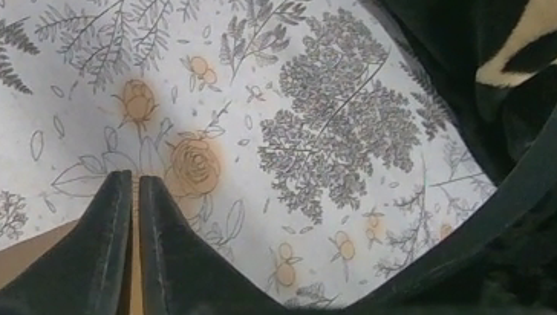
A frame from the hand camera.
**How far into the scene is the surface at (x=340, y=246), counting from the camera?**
35.1 centimeters

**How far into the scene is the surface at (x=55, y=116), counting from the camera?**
25.4 centimeters

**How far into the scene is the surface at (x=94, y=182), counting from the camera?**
25.8 centimeters

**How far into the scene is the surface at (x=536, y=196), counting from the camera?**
17.1 centimeters

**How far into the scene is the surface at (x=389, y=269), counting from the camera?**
37.3 centimeters

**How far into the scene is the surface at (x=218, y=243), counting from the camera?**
29.5 centimeters

